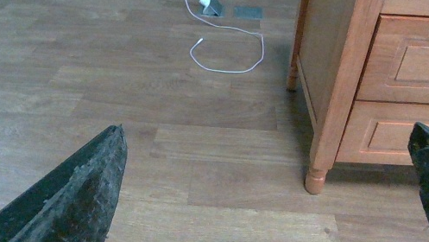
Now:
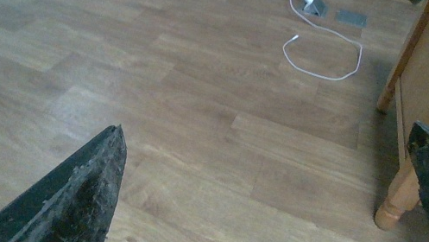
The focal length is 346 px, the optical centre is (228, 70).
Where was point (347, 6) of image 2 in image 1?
[242, 2]
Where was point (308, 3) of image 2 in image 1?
[206, 6]
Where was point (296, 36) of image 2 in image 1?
[201, 39]
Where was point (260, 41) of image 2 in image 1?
[166, 51]
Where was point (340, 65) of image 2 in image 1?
[247, 57]
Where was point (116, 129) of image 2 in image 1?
on the gripper
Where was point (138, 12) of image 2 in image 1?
[30, 49]
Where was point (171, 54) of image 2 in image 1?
[76, 84]
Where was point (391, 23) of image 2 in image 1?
[284, 10]
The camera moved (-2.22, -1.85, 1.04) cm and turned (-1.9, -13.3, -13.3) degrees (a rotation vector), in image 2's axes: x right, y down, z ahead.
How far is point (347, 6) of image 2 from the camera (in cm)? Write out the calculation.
Match in image 1: (242, 2)
Lens distortion: small
Without the rotation = (242, 2) rotated by (1.9, 13.3, 13.3) degrees = (342, 2)
Parallax in x = 342 − 347 = -5 px, too small to triangulate
Depth ≈ 148.9 cm
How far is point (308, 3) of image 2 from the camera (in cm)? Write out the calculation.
Match in image 1: (206, 6)
Lens distortion: small
Without the rotation = (206, 6) rotated by (1.9, 13.3, 13.3) degrees = (304, -1)
Parallax in x = 304 − 308 = -4 px, too small to triangulate
Depth ≈ 143.4 cm
